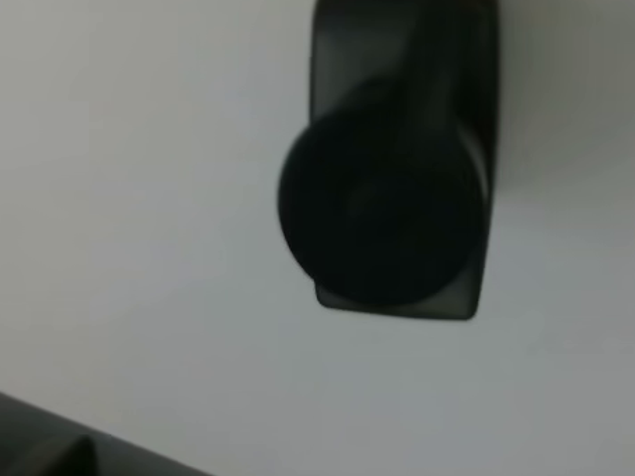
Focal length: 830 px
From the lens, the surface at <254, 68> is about 10.8 inches away.
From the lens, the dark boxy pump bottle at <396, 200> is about 5.5 inches away.
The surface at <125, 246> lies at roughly 11.8 inches from the camera.
